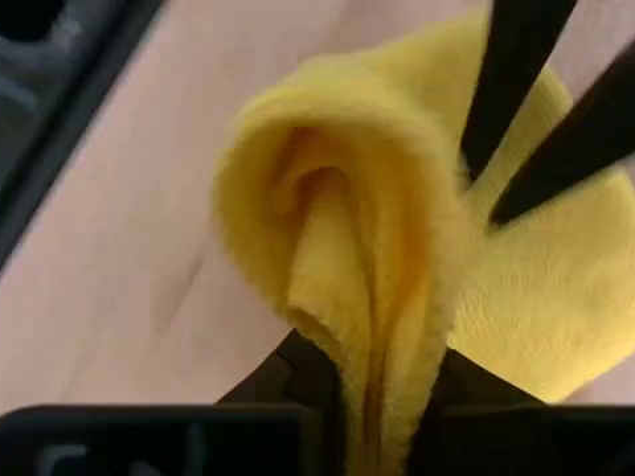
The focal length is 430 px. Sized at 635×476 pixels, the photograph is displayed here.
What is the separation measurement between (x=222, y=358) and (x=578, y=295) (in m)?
0.114

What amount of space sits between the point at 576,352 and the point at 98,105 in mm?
174

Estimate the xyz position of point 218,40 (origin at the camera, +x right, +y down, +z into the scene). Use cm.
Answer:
(-3.5, -7.1, 15.4)

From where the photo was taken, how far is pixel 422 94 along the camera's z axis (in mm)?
128

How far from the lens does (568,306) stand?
0.426 ft

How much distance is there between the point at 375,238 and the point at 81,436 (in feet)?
0.191

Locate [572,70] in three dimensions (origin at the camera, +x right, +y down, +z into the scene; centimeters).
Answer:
(9.9, -6.5, 16.6)

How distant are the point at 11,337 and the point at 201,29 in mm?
123

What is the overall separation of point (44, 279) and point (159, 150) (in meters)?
0.057

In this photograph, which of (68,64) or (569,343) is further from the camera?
(68,64)

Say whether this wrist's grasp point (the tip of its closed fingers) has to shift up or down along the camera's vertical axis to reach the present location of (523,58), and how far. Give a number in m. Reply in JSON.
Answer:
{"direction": "up", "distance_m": 0.057}

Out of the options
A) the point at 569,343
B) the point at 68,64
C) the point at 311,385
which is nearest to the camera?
the point at 311,385

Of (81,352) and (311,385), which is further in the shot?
(81,352)

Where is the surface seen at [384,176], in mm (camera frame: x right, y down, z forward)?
(13, -12, 81)

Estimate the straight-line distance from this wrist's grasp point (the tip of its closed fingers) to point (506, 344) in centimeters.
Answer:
5.1

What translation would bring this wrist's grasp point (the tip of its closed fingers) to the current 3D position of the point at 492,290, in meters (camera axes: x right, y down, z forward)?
(0.042, -0.003, 0.020)

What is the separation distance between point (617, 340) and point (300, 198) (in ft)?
0.359

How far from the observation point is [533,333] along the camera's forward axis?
5.04 inches

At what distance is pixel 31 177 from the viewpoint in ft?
0.471

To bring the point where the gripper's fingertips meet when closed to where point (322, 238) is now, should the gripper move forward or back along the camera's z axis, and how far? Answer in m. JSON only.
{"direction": "back", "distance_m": 0.024}

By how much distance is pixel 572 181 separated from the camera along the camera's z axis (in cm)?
10.0

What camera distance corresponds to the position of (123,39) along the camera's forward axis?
0.497 ft

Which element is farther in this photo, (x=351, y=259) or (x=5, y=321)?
(x=5, y=321)

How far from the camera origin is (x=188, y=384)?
0.141 metres

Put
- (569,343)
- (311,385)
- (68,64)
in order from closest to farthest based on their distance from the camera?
(311,385) < (569,343) < (68,64)

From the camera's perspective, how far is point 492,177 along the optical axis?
13.0 cm

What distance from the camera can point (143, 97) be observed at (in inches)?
5.90
